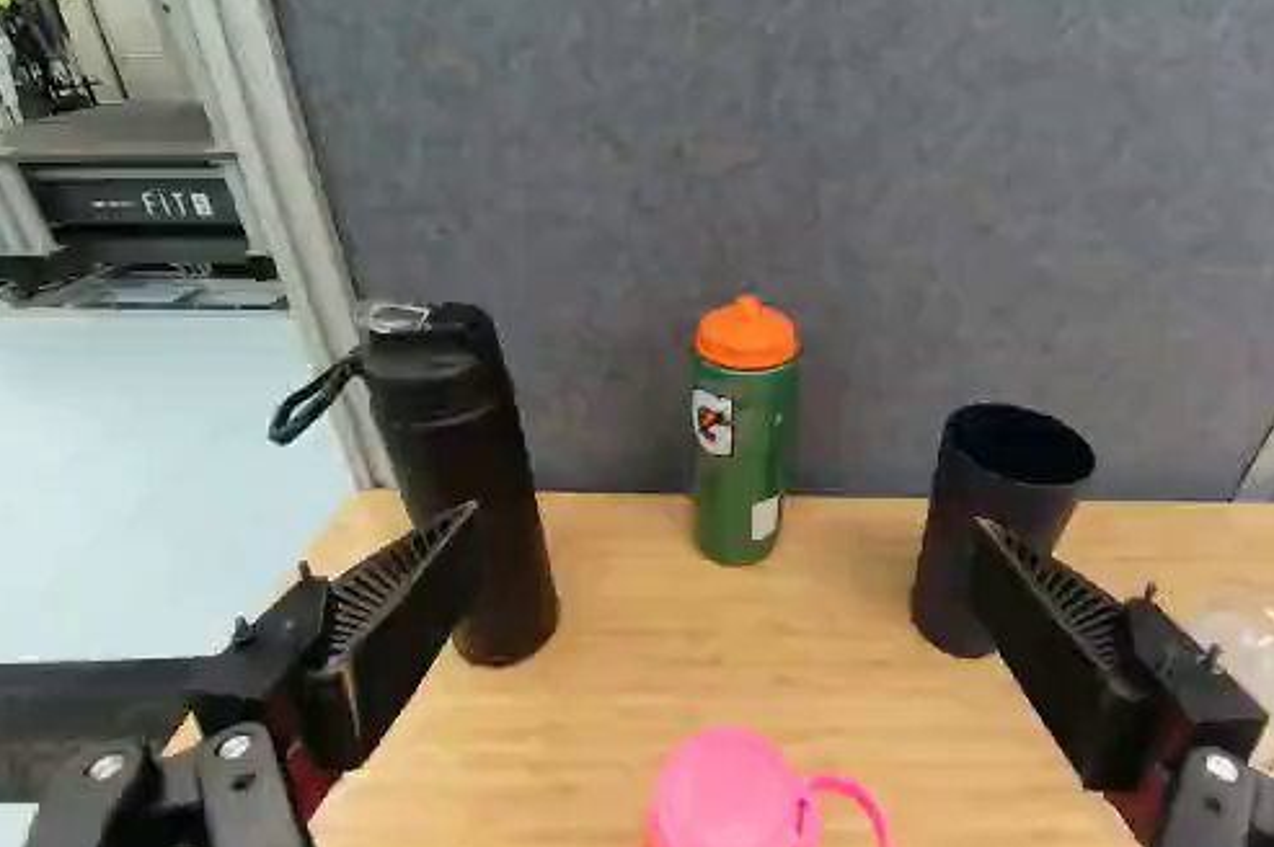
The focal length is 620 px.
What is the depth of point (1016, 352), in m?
0.538
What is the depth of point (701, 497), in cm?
48.6
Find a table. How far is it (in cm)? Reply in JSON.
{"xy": [572, 778], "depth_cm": 36.8}
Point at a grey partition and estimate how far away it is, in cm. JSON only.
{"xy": [908, 158], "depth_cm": 45.3}
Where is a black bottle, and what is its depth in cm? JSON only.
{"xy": [463, 481], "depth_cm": 34.2}
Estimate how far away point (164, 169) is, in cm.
222.2
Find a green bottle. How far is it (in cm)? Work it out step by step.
Position in the image: (745, 442)
Edge pixels: (691, 428), (792, 428)
Span in the image = 792 - 691 = 101 px
Physical span: about 7.3 cm
Depth = focal length * physical span / span in the image = 620 * 7.3 / 101 = 44.8 cm
